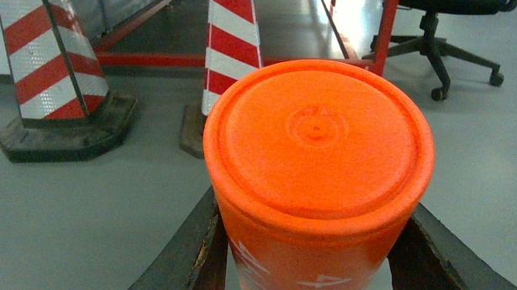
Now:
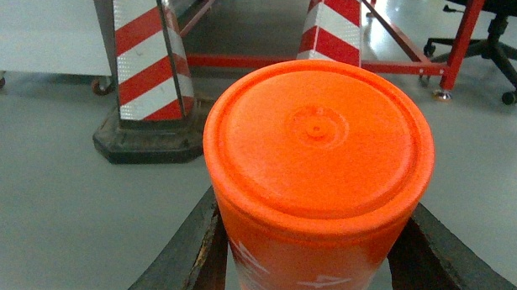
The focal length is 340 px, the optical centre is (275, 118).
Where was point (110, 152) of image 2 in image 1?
[9, 151]
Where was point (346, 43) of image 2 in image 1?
[241, 39]
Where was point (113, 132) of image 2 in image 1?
[14, 131]
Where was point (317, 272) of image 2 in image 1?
on the gripper
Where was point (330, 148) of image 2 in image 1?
moved
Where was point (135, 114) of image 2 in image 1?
[36, 113]
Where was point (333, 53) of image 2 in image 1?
[229, 50]
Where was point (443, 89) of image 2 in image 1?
hidden
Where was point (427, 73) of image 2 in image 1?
hidden
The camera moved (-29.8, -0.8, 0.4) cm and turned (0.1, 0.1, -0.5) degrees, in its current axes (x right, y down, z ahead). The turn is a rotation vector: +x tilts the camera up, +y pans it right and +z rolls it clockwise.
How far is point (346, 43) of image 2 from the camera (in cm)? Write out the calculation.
In image 1: (241, 39)
Lens distortion: small
Without the rotation = (241, 39) rotated by (-0.1, -0.1, 0.5) degrees = (241, 39)
Parallax in x = 241 - 346 = -105 px
Pixels from centre = 241 - 275 = -34 px
Depth = (focal length * move right - pixels from centre * move ahead) / parallax = (340 * (-29.8) - (-34) * 0.4) / (-105) = (-10132 - (-13.6)) / (-105) = -10118.4 / (-105) = 96.4 cm
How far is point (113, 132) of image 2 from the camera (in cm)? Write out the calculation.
In image 1: (14, 131)
Lens distortion: small
Without the rotation = (14, 131) rotated by (-0.1, -0.1, 0.5) degrees = (13, 129)
Parallax in x = 13 - 113 = -100 px
Pixels from centre = 13 - 275 = -262 px
Depth = (focal length * move right - pixels from centre * move ahead) / parallax = (340 * (-29.8) - (-262) * 0.4) / (-100) = (-10132 - (-104.8)) / (-100) = -10027.2 / (-100) = 100.3 cm
